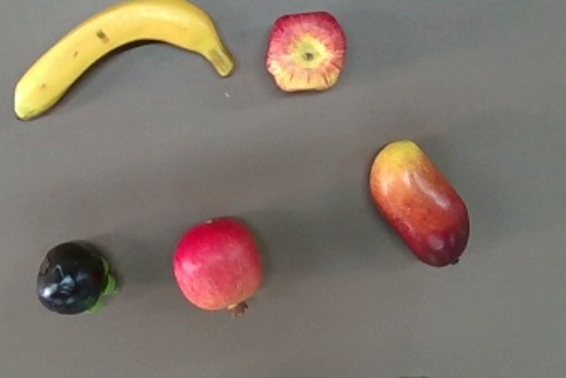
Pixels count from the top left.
Prompt: Which direction, left or right from the camera's perspective, does the dark fruit at <75, 277> travel if someone pushes it directly away from the banana?
Response: left

Prompt: Moving the center of a region of interest from the banana over to the dark fruit at <75, 277>, is the horizontal move to the left or right?
Response: left

